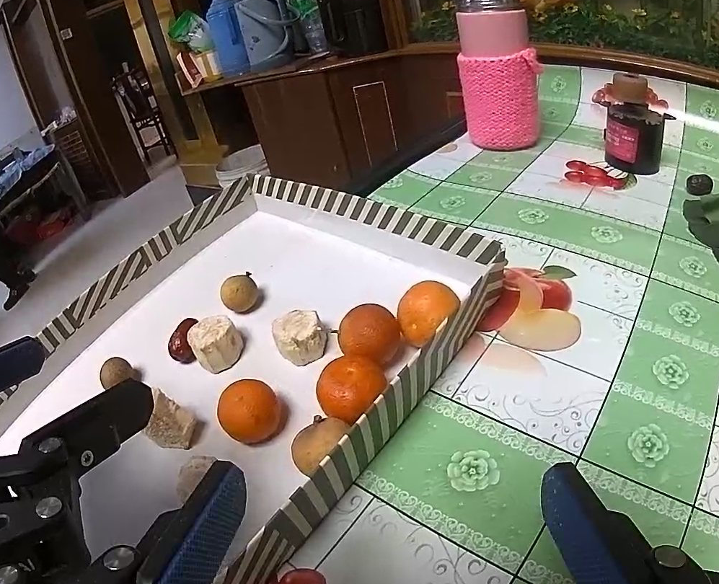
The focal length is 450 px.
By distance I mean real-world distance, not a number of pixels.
Prompt: So how far is the spot at pixel <188, 156> from the spot at pixel <274, 375>? Use a full sentence.
Response: The distance separating the spot at pixel <188, 156> and the spot at pixel <274, 375> is roughly 222.9cm.

Prompt: How much distance separates the camera from the spot at pixel <174, 26>? Use a full sentence.
Response: The estimated depth of the spot at pixel <174, 26> from the camera is 149.4cm.

Prompt: How far would I have to move to get from the spot at pixel <174, 26> to the spot at pixel <410, 189> in a straight line? Use a full sentence.
Response: The spot at pixel <174, 26> and the spot at pixel <410, 189> sit about 173.0cm from each other.

Prompt: For this image, determine the depth of the spot at pixel <410, 189>. Use a full sentence.
Response: In camera coordinates, the spot at pixel <410, 189> has a depth of 37.7cm.

Prompt: I want to know how far the spot at pixel <45, 396> is from the camera. Use a full sentence.
Response: The z-distance from the camera to the spot at pixel <45, 396> is 24.9cm.

Prompt: Where along the depth axis is the spot at pixel <274, 375>, counting from the camera? Use a full sentence.
Response: The camera sees the spot at pixel <274, 375> at a depth of 23.1cm.

